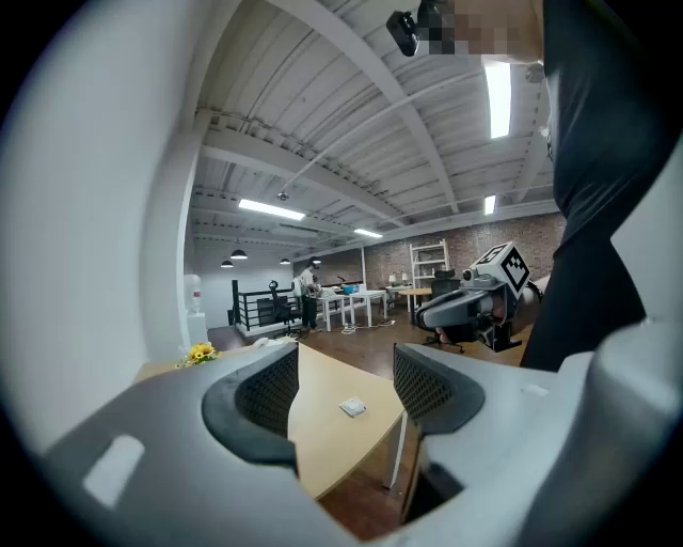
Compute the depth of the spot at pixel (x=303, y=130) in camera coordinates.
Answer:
161.4cm from the camera.
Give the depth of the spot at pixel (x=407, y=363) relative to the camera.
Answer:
The camera is 9.5cm from the spot at pixel (x=407, y=363).
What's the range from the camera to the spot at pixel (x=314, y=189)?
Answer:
About 305.2cm from the camera.
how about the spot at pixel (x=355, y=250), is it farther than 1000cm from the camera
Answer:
No.
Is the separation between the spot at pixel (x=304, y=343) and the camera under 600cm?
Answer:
Yes.
